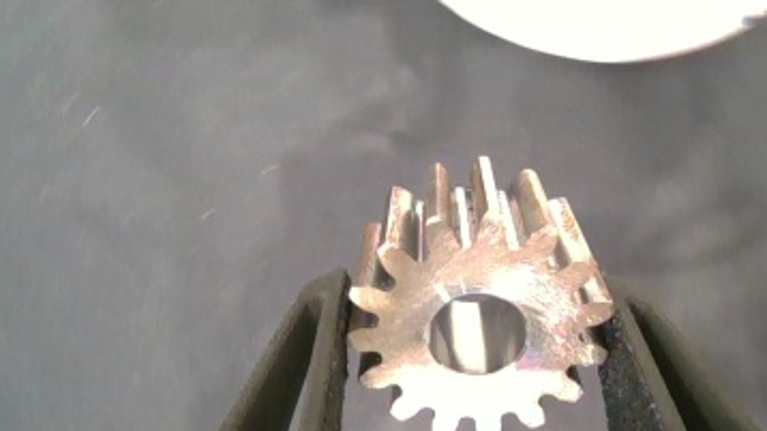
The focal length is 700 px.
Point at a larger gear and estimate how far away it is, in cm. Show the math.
Position in the image: (480, 296)
Edge pixels: (365, 353), (588, 247)
Apparent span = √((588 − 365)² + (353 − 247)²) = 247 px
Actual span ≈ 3.8 cm
Depth = focal length × actual span / apparent span = 700 × 3.8 / 247 = 10.8 cm
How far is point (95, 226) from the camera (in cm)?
22.1
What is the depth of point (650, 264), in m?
0.229
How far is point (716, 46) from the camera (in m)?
0.196
